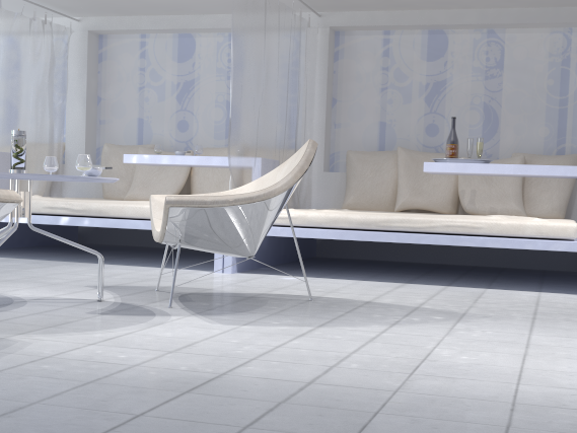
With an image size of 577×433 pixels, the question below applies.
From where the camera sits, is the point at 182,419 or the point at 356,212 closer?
the point at 182,419

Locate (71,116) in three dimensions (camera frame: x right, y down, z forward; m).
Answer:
(-1.94, -0.89, 8.09)

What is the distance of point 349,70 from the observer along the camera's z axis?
756 cm

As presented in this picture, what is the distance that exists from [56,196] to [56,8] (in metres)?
1.59

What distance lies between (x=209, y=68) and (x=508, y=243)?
3.76 meters

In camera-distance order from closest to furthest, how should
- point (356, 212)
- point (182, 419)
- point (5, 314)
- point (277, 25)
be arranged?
point (182, 419) → point (5, 314) → point (356, 212) → point (277, 25)

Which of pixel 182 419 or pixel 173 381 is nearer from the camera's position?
pixel 182 419

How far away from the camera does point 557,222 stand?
5049 mm

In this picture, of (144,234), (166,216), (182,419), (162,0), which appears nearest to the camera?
(182,419)

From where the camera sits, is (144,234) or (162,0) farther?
(144,234)

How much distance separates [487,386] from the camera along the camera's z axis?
2.38 meters

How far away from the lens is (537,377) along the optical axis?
2531 mm

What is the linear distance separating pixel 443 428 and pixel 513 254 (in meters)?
5.27

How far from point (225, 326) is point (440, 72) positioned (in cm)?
457

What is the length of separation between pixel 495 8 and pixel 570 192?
1536mm

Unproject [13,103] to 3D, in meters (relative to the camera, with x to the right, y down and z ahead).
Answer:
(-2.17, -0.89, 7.16)

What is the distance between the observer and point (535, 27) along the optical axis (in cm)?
711

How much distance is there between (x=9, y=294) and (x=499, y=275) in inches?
137

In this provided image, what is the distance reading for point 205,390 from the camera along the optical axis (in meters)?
2.20

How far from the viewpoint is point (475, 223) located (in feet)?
16.8

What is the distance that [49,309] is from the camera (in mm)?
3568

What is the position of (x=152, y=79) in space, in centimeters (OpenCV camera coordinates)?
(-121, -122, 808)

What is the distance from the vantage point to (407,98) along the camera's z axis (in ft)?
24.3
